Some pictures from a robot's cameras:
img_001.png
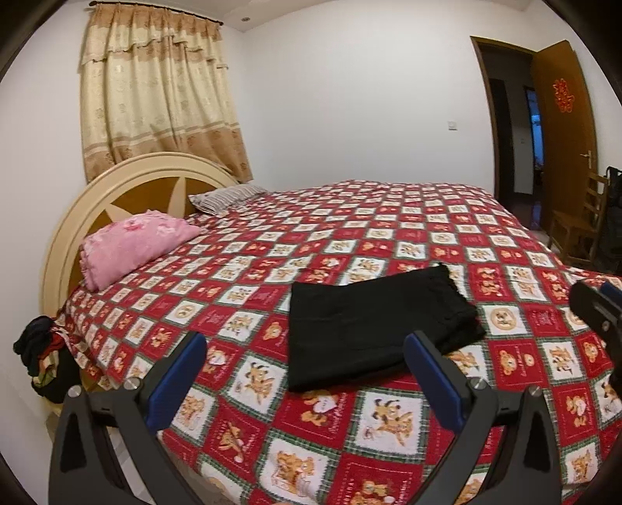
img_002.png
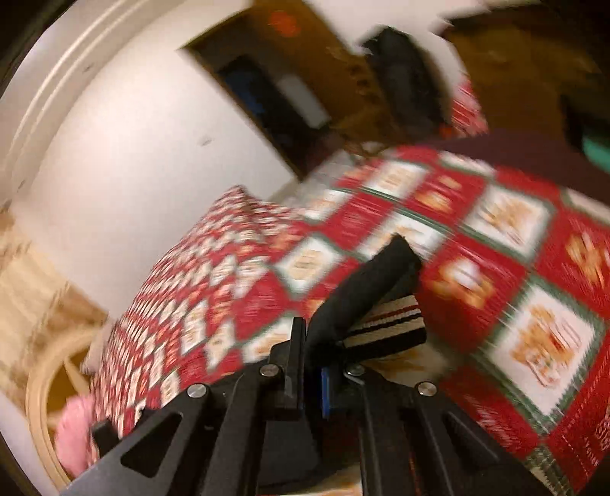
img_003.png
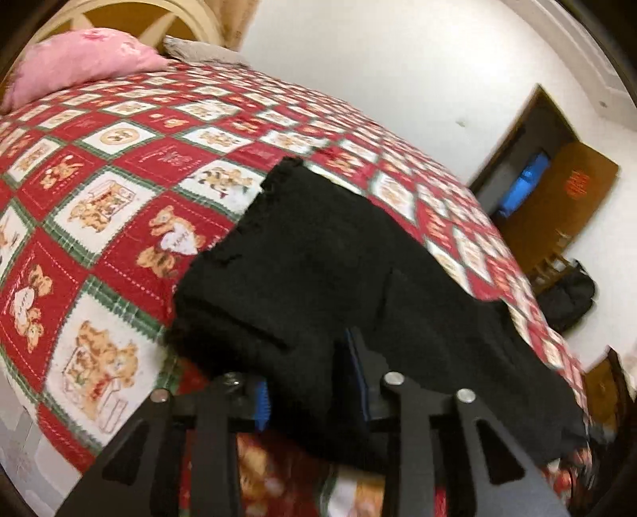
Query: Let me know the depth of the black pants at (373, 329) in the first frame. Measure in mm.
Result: Approximately 326 mm
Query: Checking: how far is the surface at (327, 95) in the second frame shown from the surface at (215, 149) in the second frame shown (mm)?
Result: Approximately 1297 mm
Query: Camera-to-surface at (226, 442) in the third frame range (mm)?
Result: Approximately 49 mm
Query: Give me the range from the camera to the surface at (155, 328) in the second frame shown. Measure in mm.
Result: Approximately 641 mm
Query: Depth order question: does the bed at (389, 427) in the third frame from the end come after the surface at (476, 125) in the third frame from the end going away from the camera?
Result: No
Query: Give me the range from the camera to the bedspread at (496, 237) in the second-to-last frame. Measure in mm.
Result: Approximately 177 mm
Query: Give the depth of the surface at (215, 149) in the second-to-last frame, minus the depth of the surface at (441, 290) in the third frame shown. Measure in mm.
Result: 1807 mm
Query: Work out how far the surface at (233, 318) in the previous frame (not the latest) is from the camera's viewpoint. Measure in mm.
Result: Approximately 364 mm
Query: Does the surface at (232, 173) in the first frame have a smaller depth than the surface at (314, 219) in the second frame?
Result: No
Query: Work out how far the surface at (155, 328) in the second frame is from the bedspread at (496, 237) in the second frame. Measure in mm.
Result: Approximately 870 mm
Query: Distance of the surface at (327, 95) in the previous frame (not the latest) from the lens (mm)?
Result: Approximately 2015 mm
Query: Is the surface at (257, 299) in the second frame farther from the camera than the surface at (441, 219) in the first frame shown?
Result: No
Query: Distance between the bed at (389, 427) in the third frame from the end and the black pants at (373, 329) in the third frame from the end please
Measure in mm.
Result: Approximately 146 mm
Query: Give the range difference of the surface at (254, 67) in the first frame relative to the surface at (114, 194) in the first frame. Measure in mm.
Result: Approximately 900 mm
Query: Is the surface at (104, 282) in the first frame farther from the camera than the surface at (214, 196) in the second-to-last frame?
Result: No
